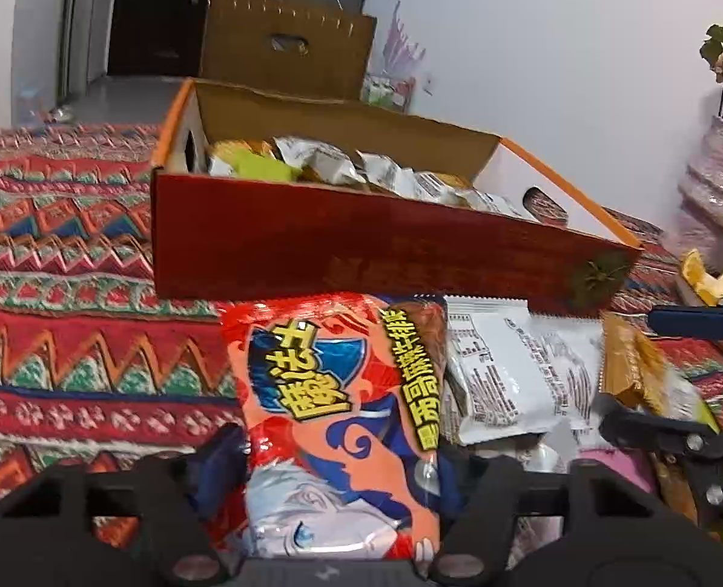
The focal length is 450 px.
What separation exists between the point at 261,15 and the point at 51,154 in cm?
75.7

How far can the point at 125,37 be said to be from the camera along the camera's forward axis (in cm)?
348.6

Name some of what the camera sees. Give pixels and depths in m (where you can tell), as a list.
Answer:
- red-orange snack bag (334, 382): 0.148 m
- red cardboard box (364, 249): 0.231 m
- flower vase (722, 177)

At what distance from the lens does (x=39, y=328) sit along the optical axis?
0.17 m

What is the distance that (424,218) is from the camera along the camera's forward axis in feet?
0.74

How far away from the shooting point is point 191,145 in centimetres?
29.7

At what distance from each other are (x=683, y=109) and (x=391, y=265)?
0.86 metres

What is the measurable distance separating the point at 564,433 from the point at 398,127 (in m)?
0.35

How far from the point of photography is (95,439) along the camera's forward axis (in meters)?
0.14

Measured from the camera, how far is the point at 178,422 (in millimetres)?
161

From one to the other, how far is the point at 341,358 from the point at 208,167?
249mm

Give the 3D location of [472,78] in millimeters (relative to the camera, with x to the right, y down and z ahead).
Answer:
(395, -755, 1430)

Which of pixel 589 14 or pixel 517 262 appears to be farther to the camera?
pixel 589 14

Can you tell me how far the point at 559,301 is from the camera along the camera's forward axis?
0.30 metres

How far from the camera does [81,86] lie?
3.05 meters

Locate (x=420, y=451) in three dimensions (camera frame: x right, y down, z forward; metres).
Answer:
(0.018, 0.046, 0.128)

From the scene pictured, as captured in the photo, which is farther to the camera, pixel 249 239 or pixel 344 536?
pixel 249 239

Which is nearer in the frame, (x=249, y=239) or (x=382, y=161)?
(x=249, y=239)
